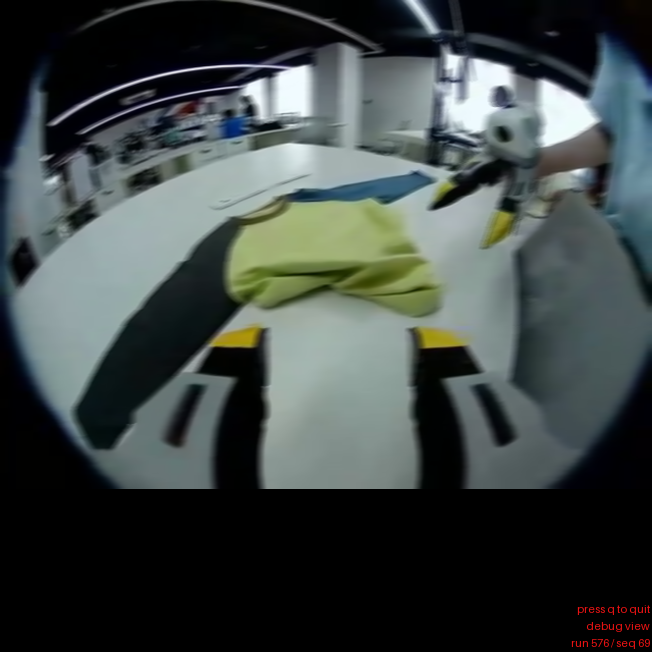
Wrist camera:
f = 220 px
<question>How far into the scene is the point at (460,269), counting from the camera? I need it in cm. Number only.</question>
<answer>26.8</answer>
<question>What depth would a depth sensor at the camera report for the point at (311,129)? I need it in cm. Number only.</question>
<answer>273.6</answer>
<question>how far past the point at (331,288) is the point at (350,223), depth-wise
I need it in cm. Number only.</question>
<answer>11.7</answer>
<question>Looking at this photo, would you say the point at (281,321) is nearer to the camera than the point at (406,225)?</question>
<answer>Yes</answer>
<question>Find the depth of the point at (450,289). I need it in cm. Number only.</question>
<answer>23.7</answer>
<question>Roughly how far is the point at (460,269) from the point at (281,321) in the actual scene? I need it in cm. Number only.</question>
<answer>24.6</answer>
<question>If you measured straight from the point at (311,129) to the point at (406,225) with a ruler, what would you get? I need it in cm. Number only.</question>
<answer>285.1</answer>
